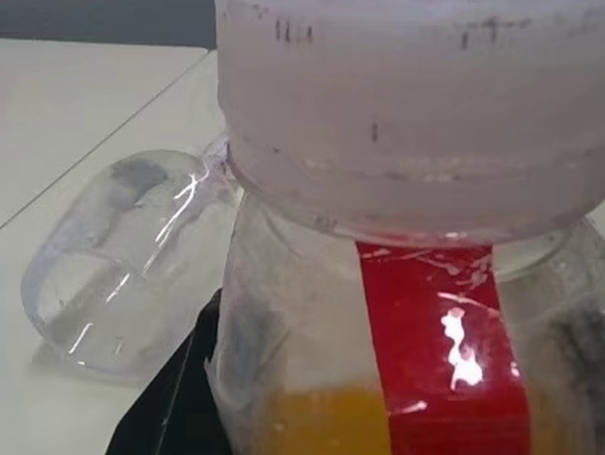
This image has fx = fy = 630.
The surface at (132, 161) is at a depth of 24.6 centimeters.
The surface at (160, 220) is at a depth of 23.2 centimeters.
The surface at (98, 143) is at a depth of 42.7 centimeters.
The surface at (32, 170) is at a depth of 39.4 centimeters.
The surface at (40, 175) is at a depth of 39.0 centimeters.
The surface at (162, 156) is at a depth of 25.0 centimeters.
